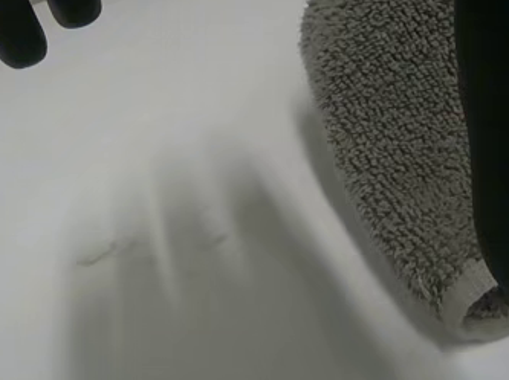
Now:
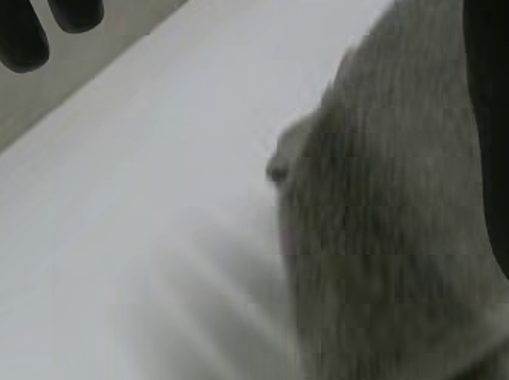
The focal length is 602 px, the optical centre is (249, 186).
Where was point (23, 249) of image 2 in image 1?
[89, 48]
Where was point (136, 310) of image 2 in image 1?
[160, 103]
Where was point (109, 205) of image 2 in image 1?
[172, 32]
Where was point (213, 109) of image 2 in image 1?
out of view
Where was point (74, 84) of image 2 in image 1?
out of view
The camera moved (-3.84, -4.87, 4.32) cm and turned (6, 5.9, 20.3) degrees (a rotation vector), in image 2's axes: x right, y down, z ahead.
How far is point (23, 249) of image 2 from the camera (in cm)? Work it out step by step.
Match in image 1: (89, 48)
Lens distortion: small
With the camera's turn undone = (89, 48) rotated by (-6, -5.9, -20.3) degrees = (-4, 184)
Shift in y = 184 - 249 = -65 px
Pixels from centre = 184 - 186 = -2 px
Depth = (focal length * move down - pixels from centre * move ahead) / shift = (602 * (-4.87) - (-2) * 4.32) / (-65) = (-2931.74 - (-8.64)) / (-65) = -2923.1 / (-65) = 45.0 cm
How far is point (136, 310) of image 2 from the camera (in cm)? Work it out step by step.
Match in image 1: (160, 103)
Lens distortion: small
With the camera's turn undone = (160, 103) rotated by (-6, -5.9, -20.3) degrees = (85, 212)
Shift in y = 212 - 310 = -98 px
Pixels from centre = 212 - 186 = 26 px
Depth = (focal length * move down - pixels from centre * move ahead) / shift = (602 * (-4.87) - 26 * 4.32) / (-98) = (-2931.74 - 112.32) / (-98) = -3044.06 / (-98) = 31.1 cm
